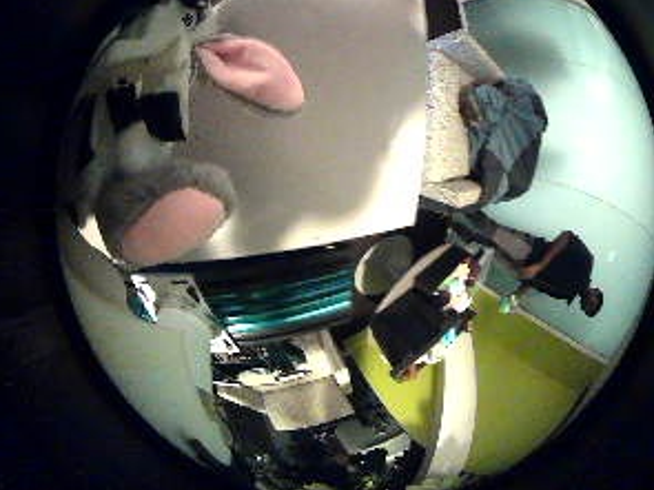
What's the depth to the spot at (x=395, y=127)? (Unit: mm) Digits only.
146
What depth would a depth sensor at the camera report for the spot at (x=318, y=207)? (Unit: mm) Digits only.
168
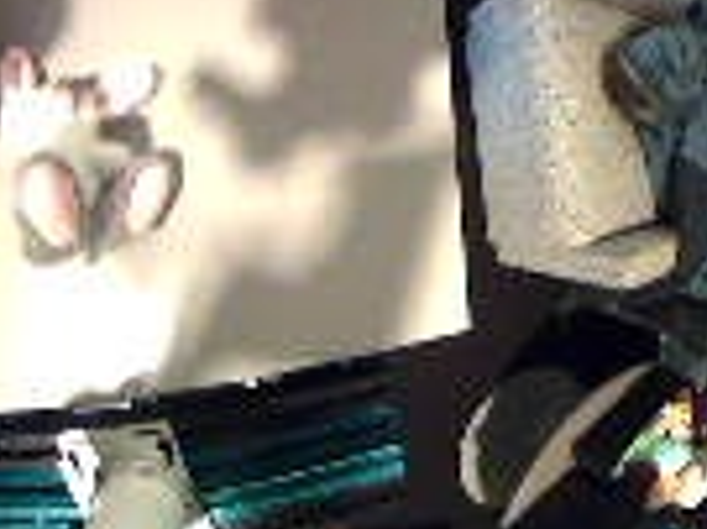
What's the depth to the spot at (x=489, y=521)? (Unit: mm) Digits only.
1406
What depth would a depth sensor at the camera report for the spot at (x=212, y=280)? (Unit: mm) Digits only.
334
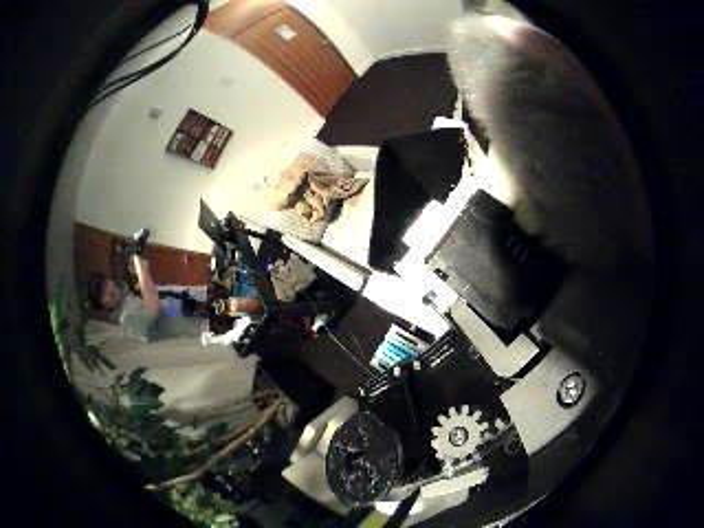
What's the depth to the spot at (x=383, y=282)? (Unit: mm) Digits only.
541
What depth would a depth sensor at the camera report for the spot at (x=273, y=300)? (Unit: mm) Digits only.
760
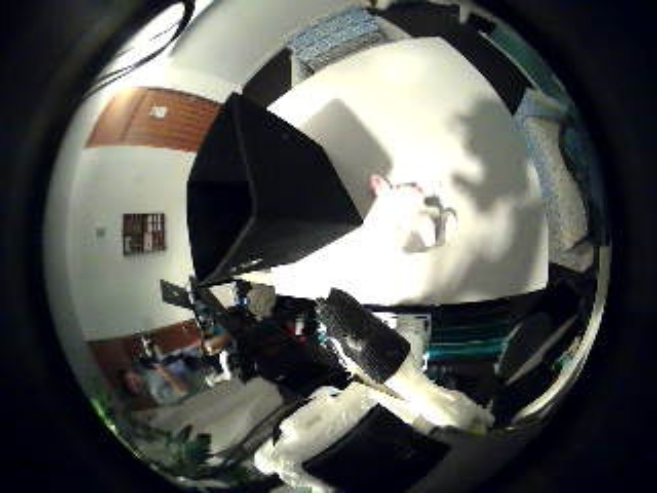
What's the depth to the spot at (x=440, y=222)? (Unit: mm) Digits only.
240
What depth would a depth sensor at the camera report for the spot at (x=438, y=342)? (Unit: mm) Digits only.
300
